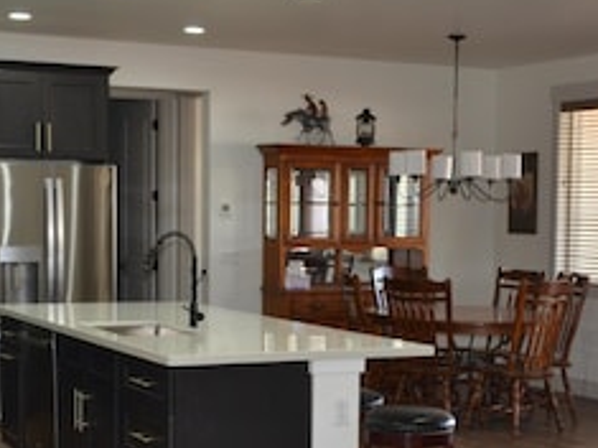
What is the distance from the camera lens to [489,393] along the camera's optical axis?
8.56 m

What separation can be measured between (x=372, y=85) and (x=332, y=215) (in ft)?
4.11

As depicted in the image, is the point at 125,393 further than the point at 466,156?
No

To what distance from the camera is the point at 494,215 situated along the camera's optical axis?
1066cm

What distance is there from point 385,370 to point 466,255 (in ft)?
7.29

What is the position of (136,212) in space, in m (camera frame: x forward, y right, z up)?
(10.18, -1.33, 0.09)

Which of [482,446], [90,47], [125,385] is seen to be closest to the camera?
[125,385]

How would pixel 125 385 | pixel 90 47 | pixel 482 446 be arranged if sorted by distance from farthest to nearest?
1. pixel 90 47
2. pixel 482 446
3. pixel 125 385

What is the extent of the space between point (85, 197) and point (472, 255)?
12.2 feet

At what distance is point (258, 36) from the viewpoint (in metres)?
8.81

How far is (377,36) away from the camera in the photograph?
870 centimetres

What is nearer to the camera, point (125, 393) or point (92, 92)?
point (125, 393)

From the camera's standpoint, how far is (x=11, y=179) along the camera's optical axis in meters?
8.12

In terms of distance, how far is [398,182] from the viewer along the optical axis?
979cm

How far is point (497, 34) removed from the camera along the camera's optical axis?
27.8 feet

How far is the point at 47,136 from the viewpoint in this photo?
8.35 m

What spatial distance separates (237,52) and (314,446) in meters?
5.22

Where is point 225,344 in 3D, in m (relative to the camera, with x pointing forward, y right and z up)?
(4.92, -0.29, -0.48)

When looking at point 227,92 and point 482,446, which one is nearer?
point 482,446

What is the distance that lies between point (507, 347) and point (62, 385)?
11.8ft

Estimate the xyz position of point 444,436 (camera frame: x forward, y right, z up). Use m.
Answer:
(5.01, 0.59, -0.87)

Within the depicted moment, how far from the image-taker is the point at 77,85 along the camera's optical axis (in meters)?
8.45

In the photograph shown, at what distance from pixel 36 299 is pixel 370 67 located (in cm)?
346
